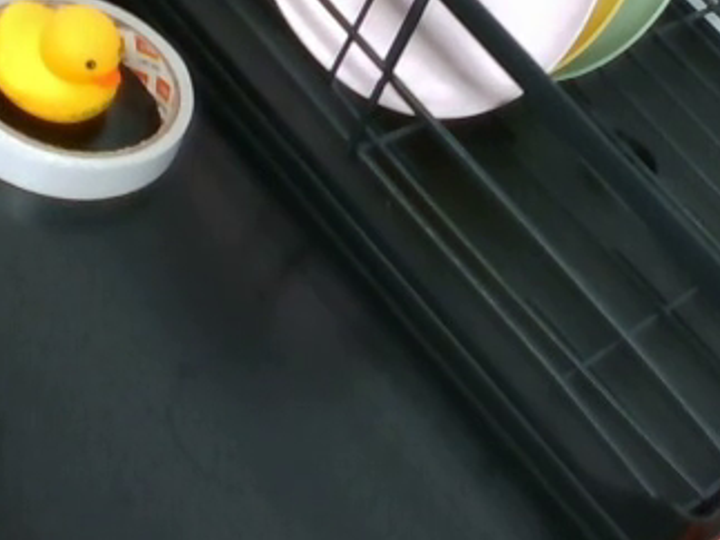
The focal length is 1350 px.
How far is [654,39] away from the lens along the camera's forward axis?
0.706m

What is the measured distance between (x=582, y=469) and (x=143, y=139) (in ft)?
0.693

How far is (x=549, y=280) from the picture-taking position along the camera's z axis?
0.560 metres

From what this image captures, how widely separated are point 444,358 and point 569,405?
5.1cm

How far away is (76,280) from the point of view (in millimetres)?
483

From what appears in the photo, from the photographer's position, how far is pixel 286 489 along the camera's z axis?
0.465 m

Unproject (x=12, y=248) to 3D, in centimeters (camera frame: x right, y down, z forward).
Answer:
(-11.9, -0.8, 48.0)

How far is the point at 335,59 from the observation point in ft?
1.840

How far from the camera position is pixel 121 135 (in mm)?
532

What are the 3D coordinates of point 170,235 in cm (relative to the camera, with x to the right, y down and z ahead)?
(-7.0, -1.3, 51.2)

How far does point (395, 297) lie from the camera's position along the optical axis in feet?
1.740

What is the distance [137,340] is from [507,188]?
0.614 ft

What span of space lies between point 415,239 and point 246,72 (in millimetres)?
100

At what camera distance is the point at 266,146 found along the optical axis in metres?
0.555

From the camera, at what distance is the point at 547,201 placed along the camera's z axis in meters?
0.590

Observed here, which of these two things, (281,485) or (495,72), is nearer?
(281,485)

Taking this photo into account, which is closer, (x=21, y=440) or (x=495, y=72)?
(x=21, y=440)

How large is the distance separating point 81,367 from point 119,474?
41mm

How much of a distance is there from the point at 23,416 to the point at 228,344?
80mm

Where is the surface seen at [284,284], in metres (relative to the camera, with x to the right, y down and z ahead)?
(-0.029, 0.005, 0.519)
